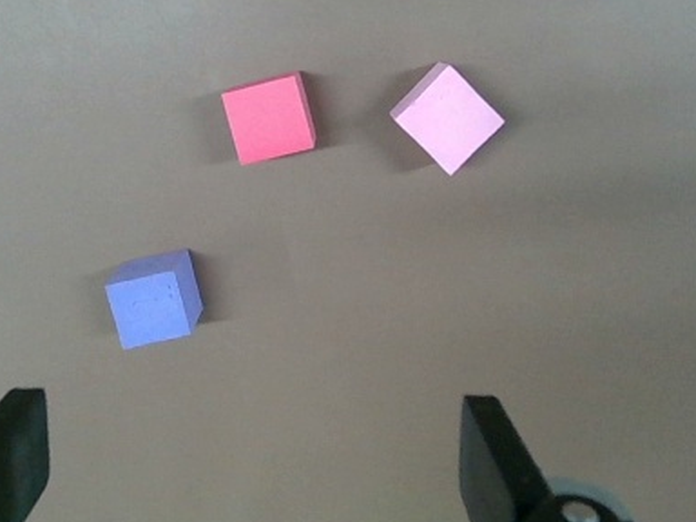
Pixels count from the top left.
Suppose you drive the end effector forward by 30cm. Would you still come up short of the bright pink block located at 270,122? (Y/N) -> Y
Gripper vs the bright pink block located at 270,122 in the camera picture: move up or move down to point straight at it? -> Up
